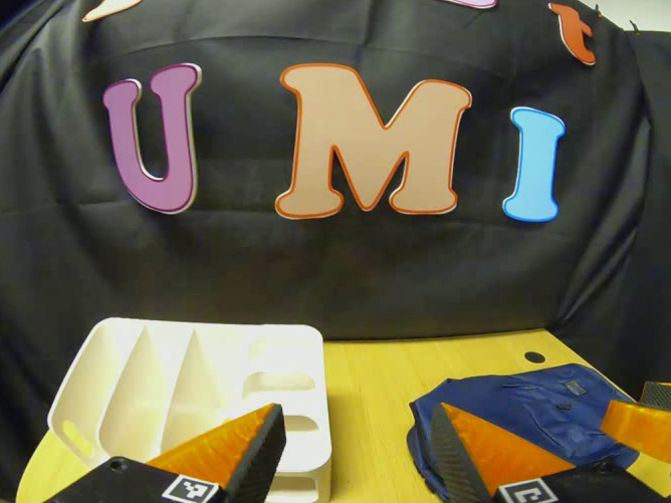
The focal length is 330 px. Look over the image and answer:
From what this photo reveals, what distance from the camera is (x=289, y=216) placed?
553 mm

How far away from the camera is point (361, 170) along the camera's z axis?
535mm

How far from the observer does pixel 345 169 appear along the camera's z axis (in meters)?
0.531

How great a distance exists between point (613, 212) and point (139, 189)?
110.0 centimetres

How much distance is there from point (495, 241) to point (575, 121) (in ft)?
1.333

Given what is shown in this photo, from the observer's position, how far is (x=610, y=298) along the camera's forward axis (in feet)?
2.155

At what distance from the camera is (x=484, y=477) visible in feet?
0.220

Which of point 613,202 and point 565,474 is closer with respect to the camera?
point 565,474

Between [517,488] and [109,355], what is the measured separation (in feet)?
1.733

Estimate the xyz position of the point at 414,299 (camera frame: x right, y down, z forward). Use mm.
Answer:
(166, 114, 654)

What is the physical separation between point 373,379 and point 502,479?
544mm

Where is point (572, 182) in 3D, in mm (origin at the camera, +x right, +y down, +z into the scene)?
(546, -201, 592)

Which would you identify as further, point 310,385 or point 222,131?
point 222,131

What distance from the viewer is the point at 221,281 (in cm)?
61.4

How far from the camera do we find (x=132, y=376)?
13.90 inches

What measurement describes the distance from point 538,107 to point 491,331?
0.624 m

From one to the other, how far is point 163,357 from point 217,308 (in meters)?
0.213

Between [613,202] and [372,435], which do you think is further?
[613,202]

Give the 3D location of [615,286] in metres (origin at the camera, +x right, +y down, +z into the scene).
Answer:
(0.783, 0.092, 0.648)

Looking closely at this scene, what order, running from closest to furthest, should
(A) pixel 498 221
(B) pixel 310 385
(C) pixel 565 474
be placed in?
(C) pixel 565 474
(B) pixel 310 385
(A) pixel 498 221

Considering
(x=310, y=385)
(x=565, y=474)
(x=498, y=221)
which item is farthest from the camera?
(x=498, y=221)

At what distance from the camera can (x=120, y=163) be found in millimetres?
499

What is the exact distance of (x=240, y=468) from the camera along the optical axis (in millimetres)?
78
